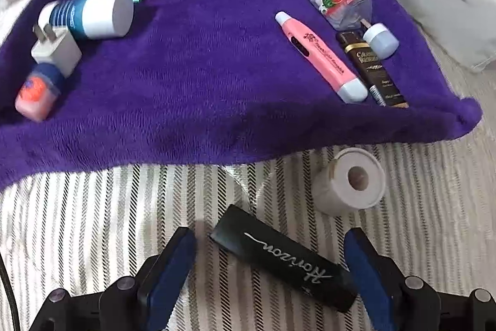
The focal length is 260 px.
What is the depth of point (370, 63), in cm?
16.3
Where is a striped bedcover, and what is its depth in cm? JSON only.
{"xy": [467, 215], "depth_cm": 15.3}
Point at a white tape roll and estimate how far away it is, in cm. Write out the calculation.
Pixel: (351, 183)
Edge pixels: (340, 152), (354, 210)
Size in pixels = sqrt((354 - 340)^2 + (210 - 152)^2) = 60 px
Physical size ≈ 2.8 cm
Distance from the camera = focal length * physical size / size in pixels = 260 * 2.8 / 60 = 12.1 cm
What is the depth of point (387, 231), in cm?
13.8
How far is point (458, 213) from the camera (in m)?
0.152
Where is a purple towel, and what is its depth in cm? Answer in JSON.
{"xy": [204, 81], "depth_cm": 14.6}
